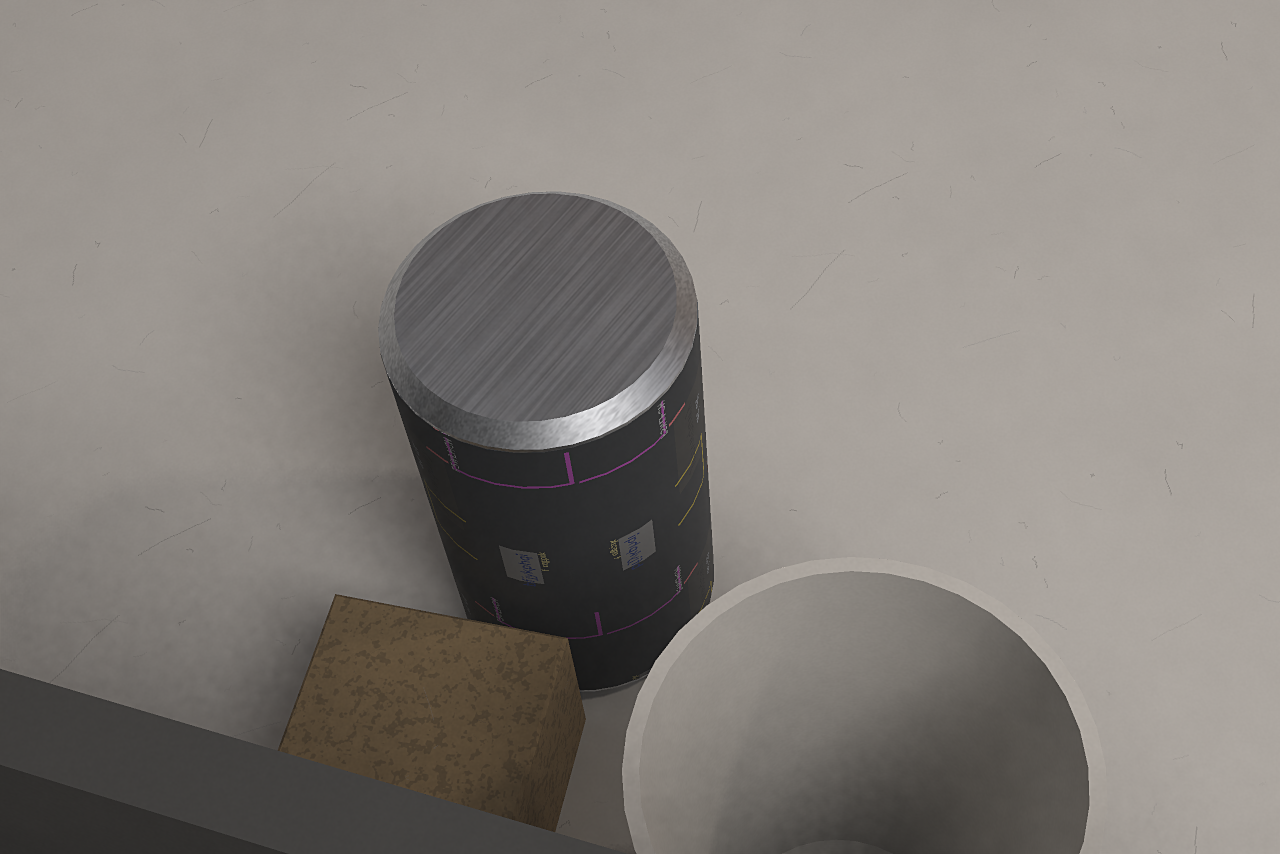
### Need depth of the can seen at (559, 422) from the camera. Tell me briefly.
Measured from the camera, the can seen at (559, 422) is 33.8 centimetres away.

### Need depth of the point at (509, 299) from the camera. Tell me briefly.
Measured from the camera, the point at (509, 299) is 35.5 centimetres away.

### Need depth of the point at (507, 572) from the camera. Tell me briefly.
Measured from the camera, the point at (507, 572) is 38.6 centimetres away.

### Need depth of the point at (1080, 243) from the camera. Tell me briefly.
Measured from the camera, the point at (1080, 243) is 50.6 centimetres away.

